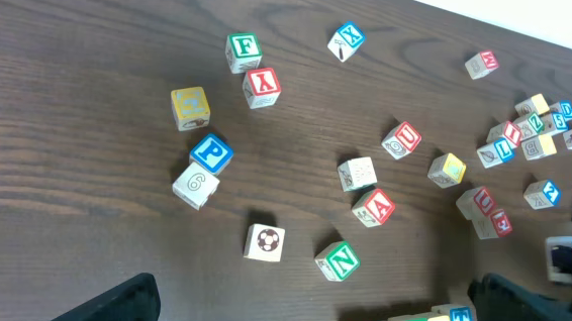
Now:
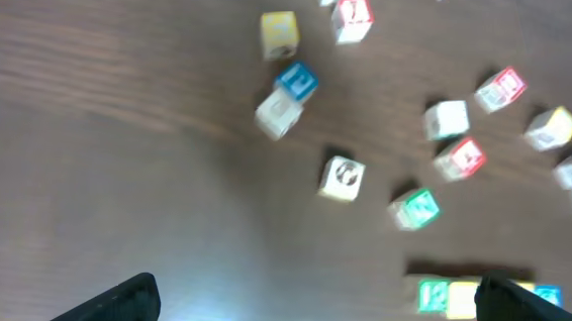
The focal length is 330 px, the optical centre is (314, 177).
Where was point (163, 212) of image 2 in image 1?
[73, 304]
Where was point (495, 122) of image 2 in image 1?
[401, 168]
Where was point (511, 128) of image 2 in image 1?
[416, 172]
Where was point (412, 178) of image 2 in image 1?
[332, 230]
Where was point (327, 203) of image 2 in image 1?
[254, 267]
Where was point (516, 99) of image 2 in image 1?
[414, 149]
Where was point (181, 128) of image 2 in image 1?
[91, 211]
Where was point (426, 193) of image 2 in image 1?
[345, 247]
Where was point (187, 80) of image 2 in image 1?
[95, 159]
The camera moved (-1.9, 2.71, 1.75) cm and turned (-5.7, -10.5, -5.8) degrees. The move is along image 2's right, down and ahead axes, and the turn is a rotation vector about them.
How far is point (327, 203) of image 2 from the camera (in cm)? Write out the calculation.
Same point in image 1: (254, 267)
Lens distortion: small
Without the rotation = (254, 267) rotated by (5.7, 10.5, 5.8) degrees = (309, 228)
Parallax in y = 228 − 203 = 25 px
Pixels from centre = 228 − 177 = 51 px
Depth = (focal length × move down − pixels from centre × move ahead) / parallax = (330 × 2.71 − 51 × 1.75) / 25 = (894.3 − 89.25) / 25 = 805.05 / 25 = 32.2 cm
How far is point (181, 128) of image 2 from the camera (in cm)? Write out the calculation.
Same point in image 1: (91, 211)
Lens distortion: small
Without the rotation = (91, 211) rotated by (5.7, 10.5, 5.8) degrees = (170, 159)
Parallax in y = 159 − 128 = 31 px
Pixels from centre = 159 − 177 = -18 px
Depth = (focal length × move down − pixels from centre × move ahead) / parallax = (330 × 2.71 − (-18) × 1.75) / 31 = (894.3 − (-31.5)) / 31 = 925.8 / 31 = 29.9 cm
